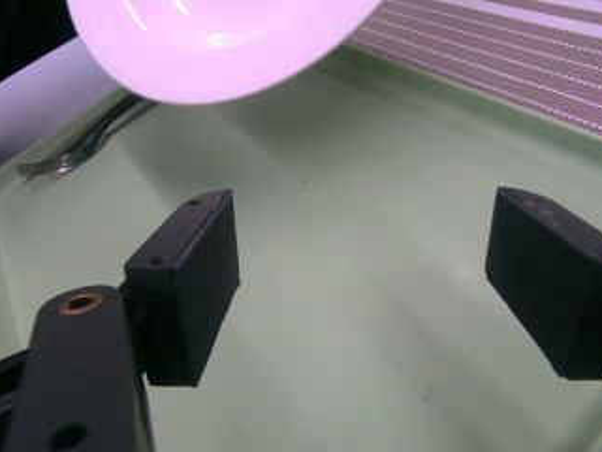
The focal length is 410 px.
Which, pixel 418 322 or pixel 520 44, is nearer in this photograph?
pixel 418 322

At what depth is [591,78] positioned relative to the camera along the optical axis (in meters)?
0.202

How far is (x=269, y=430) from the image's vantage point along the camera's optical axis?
15.2 cm

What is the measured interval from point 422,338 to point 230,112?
0.207 m

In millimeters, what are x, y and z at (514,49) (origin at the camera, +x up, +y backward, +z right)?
(106, -235, 129)

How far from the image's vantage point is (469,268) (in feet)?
0.530

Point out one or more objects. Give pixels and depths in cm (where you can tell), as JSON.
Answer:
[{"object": "plate", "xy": [219, 38]}, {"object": "bare tray", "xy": [360, 245], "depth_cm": 18.7}]

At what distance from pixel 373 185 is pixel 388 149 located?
0.025 meters

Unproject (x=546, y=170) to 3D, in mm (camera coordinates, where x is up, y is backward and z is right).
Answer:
(25, -175, 111)

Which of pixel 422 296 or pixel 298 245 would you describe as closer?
pixel 422 296

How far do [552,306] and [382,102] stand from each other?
18.4cm

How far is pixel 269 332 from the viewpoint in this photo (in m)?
0.177

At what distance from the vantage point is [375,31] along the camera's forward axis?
298 millimetres

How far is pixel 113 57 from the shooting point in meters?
0.230

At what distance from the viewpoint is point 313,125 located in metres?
0.251

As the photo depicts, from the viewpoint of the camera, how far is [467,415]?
131 mm

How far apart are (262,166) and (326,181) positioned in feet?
0.150

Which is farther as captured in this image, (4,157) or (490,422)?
(4,157)
